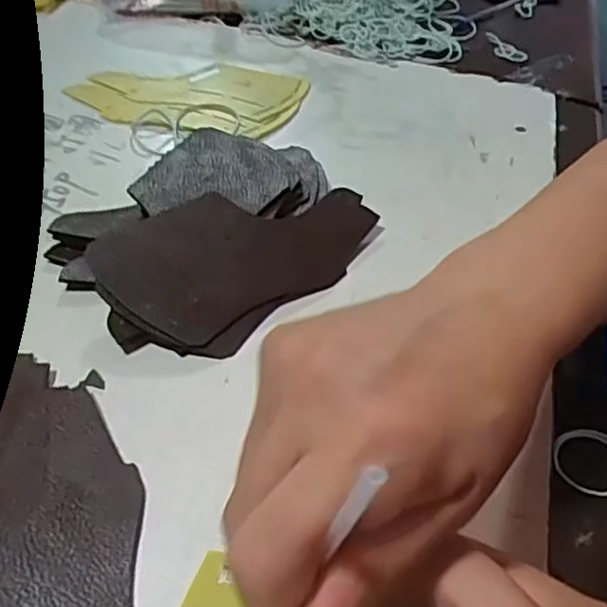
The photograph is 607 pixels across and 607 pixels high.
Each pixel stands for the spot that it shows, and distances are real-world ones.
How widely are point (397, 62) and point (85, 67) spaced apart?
0.792 feet

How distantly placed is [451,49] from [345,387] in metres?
0.456

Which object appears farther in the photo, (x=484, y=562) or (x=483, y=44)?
(x=483, y=44)

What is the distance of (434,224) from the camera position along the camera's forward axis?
37.2 cm

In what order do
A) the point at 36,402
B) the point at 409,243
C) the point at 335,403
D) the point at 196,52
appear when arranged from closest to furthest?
the point at 335,403, the point at 36,402, the point at 409,243, the point at 196,52

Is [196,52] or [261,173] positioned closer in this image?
[261,173]

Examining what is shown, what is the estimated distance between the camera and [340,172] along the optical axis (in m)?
0.394

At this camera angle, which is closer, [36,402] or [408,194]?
[36,402]

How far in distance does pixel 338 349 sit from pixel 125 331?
0.496 ft

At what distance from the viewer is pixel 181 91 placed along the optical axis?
0.454 m

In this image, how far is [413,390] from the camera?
16.3 centimetres

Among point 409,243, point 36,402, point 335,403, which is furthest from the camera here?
point 409,243

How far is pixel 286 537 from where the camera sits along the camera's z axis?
0.146 m

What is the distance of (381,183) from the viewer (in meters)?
0.392

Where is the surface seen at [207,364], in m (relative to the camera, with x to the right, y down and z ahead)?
(-0.044, 0.028, 0.293)

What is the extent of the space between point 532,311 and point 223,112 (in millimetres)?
297

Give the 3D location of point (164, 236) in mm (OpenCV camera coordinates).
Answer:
(-69, -33, 315)

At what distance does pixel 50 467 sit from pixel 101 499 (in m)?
0.024

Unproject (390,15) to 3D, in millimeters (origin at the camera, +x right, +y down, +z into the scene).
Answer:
(76, -254, 564)

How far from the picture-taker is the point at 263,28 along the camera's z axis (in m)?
0.529

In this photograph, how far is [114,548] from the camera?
23.1cm

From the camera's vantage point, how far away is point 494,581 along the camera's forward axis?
17.5 centimetres

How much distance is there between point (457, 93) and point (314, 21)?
14.7 centimetres
